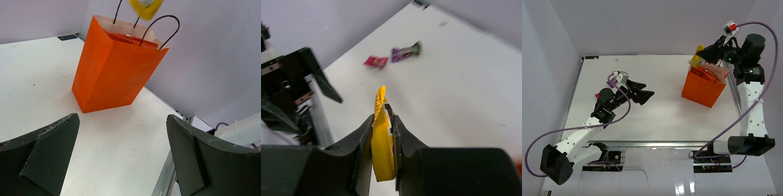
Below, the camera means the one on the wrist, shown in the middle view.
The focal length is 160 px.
1. Is the spot at pixel (436, 69) farther from the camera than the magenta packet located at (376, 61)? Return a boolean.
False
2. Tell me the distance from the camera to the purple candy bar located at (404, 51). Give it in metres. Use a full sentence.
From the viewpoint of this photo, the purple candy bar located at (404, 51) is 0.650 m away.
3. Compute the depth of the spot at pixel (405, 36) in camera coordinates. Give it in metres. Use a full sentence.
From the look of it, the spot at pixel (405, 36) is 0.728 m from the camera.
4. Along the viewing direction, how far away is the spot at pixel (336, 103)? Give it in metres. Use a full sentence.
From the viewpoint of this photo, the spot at pixel (336, 103) is 0.703 m away.
